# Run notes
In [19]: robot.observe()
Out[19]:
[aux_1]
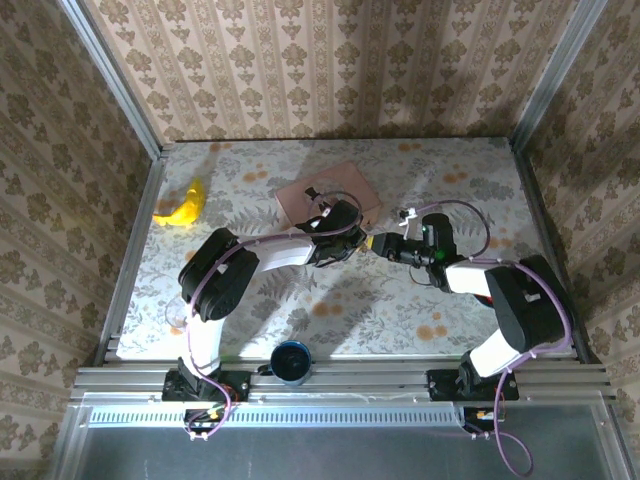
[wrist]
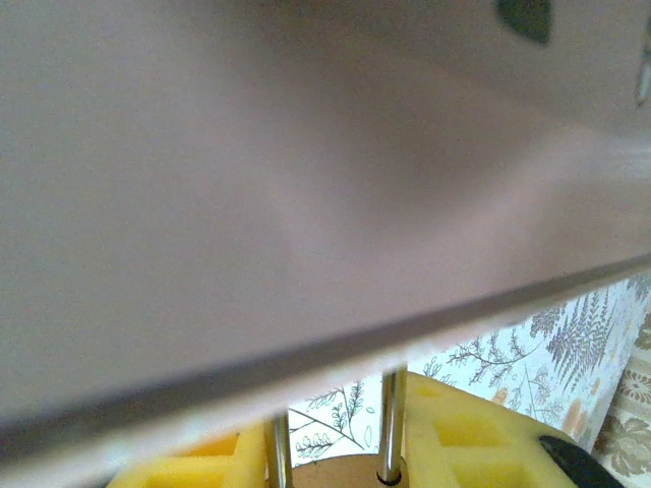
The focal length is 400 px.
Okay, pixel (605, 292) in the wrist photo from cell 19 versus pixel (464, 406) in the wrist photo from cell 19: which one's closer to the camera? pixel (464, 406) in the wrist photo from cell 19
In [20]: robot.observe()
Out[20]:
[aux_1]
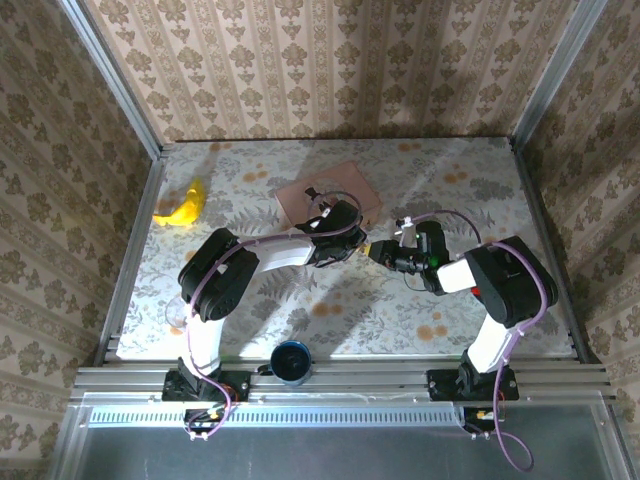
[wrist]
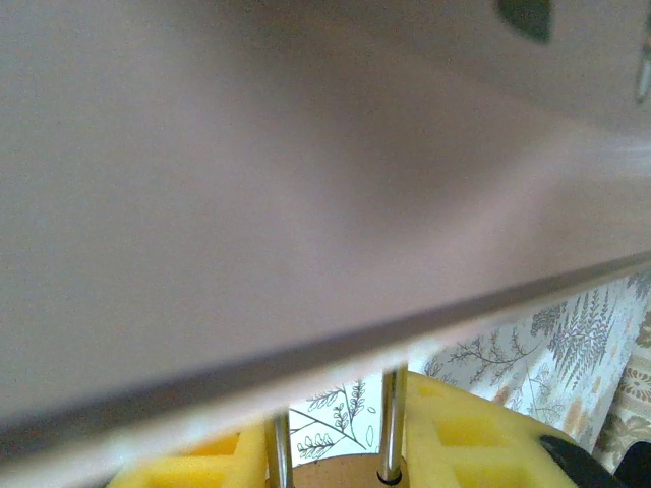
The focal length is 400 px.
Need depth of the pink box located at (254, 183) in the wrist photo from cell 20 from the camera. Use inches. ~4.3 inches
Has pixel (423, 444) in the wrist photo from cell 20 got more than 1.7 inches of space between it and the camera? yes
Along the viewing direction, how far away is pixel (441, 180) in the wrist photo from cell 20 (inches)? ~6.1 inches
